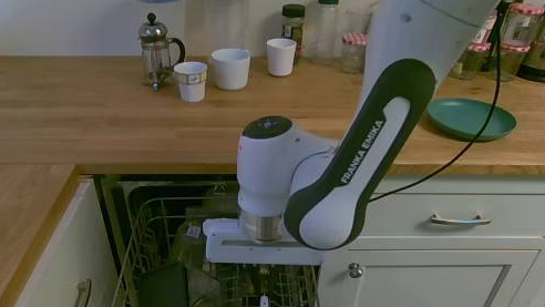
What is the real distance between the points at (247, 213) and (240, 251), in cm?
9.5
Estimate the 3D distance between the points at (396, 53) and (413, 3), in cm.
5.1
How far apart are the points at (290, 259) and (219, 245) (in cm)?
12.1
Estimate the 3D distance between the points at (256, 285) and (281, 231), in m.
0.160
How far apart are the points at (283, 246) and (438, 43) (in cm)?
37.8
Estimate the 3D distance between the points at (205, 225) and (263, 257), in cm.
11.1
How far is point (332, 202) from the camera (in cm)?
52.9
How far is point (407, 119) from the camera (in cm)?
47.6
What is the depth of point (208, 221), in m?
0.720
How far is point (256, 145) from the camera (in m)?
0.596
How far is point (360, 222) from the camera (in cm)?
54.4
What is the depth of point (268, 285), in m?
0.788
